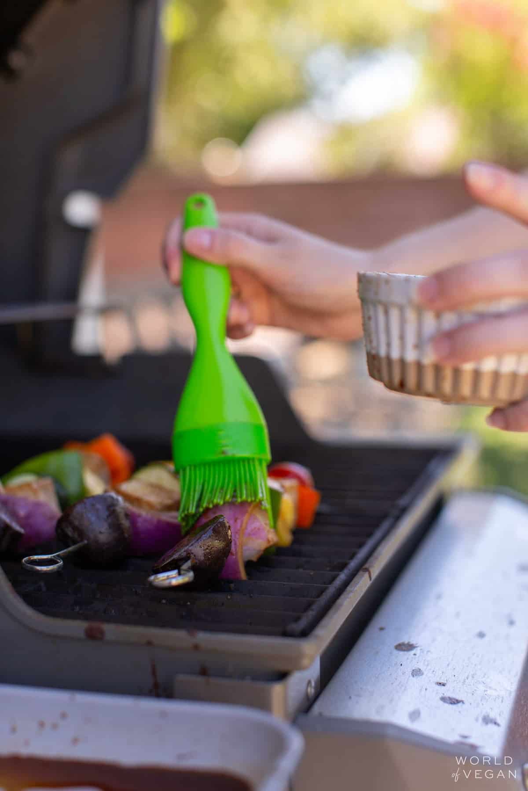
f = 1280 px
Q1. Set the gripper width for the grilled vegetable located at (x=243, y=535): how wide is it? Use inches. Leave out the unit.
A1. 1.6

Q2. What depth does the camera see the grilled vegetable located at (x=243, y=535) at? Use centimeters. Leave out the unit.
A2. 66.6

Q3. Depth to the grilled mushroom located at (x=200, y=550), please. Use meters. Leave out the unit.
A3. 0.620

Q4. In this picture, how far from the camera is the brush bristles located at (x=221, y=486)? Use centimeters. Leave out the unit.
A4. 67.6

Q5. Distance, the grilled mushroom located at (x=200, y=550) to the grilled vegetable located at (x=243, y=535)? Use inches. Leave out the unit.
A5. 2.0

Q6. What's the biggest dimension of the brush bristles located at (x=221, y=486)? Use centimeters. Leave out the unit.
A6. 4.7

